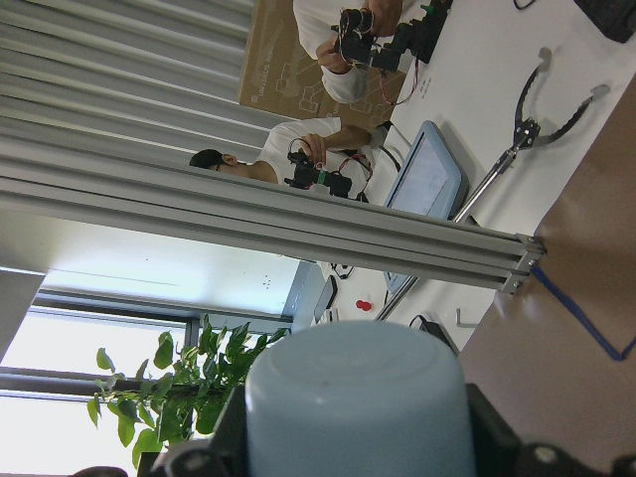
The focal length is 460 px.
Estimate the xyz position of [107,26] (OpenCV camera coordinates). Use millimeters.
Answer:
(-1352, -1352, 2933)

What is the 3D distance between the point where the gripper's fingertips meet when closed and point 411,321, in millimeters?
752

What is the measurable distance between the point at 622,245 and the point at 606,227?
0.03 meters

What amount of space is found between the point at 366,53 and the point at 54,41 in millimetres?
2710

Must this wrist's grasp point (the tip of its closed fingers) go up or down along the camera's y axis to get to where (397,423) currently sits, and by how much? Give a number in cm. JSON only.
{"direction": "up", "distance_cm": 1.7}

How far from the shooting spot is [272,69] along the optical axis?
271.1 cm

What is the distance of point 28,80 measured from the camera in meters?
3.01

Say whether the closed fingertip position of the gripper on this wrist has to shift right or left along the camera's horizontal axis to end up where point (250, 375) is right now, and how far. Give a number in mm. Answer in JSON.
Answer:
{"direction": "left", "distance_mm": 30}

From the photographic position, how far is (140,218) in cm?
40.9

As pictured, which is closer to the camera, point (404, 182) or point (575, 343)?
point (575, 343)

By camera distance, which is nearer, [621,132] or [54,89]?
[621,132]

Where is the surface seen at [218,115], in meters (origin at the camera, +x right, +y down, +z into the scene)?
(-0.719, -0.866, 3.258)

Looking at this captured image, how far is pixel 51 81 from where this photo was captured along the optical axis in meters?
3.03

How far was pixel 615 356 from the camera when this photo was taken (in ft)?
1.35

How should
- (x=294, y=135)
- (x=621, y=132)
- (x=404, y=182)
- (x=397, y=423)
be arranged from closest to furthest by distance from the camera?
1. (x=397, y=423)
2. (x=621, y=132)
3. (x=404, y=182)
4. (x=294, y=135)

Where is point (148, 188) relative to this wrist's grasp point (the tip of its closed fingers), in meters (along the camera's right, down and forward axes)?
(-0.158, -0.101, 0.235)

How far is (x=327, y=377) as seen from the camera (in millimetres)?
113

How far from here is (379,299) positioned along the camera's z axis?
3.381ft

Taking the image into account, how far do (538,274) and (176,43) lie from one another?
3075mm

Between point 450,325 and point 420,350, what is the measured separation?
27.05 inches

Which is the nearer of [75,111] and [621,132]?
[621,132]

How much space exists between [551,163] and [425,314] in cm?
35.1

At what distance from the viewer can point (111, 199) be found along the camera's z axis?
1.282 ft

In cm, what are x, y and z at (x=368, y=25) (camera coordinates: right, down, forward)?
(11.2, -49.7, 107.7)

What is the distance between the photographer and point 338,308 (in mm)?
1273

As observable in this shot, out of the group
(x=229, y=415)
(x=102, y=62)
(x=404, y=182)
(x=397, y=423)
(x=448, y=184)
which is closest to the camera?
(x=397, y=423)

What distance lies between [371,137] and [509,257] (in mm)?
1055
